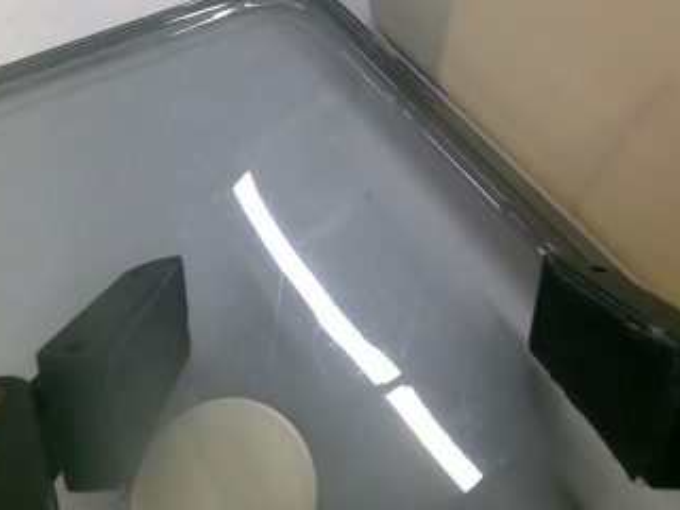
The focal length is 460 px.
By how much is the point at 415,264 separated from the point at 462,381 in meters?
0.031

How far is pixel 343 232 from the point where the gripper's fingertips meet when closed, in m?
0.018

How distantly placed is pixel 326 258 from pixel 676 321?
0.240 feet

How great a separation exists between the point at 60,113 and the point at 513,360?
5.90 inches

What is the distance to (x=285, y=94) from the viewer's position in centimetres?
14.8

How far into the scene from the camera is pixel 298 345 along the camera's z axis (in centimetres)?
10.7

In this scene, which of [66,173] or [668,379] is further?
[66,173]

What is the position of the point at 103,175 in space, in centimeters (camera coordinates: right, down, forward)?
(-6.9, -2.3, 13.0)

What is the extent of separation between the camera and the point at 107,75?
15.1cm

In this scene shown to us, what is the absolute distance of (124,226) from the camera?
0.401 ft

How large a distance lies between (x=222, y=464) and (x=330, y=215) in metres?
0.066

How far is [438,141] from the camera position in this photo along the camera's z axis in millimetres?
138

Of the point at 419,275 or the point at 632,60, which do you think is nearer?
the point at 632,60

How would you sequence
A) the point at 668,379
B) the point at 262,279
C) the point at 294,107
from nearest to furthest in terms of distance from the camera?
the point at 668,379 < the point at 262,279 < the point at 294,107

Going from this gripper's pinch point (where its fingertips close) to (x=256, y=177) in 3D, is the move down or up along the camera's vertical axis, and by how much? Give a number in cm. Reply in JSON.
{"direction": "up", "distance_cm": 3.1}

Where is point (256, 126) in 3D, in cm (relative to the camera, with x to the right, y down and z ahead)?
(-2.6, -4.0, 14.1)

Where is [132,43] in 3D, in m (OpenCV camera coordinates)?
(-0.073, -0.074, 0.158)

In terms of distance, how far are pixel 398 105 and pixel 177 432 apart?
11.2cm

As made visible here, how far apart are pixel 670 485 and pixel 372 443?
0.167 feet

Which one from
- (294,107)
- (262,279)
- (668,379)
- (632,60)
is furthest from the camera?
(294,107)

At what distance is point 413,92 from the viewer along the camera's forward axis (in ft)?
0.483

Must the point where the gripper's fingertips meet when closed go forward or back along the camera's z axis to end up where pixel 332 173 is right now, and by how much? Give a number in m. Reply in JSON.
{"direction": "forward", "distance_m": 0.020}

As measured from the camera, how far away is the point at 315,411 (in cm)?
10.0

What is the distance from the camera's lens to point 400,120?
0.144 metres

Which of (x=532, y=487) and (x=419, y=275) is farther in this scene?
(x=419, y=275)

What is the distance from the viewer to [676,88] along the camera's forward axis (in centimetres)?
8.6

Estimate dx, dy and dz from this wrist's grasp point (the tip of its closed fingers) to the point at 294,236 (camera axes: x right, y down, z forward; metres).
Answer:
(-0.016, -0.013, 0.009)
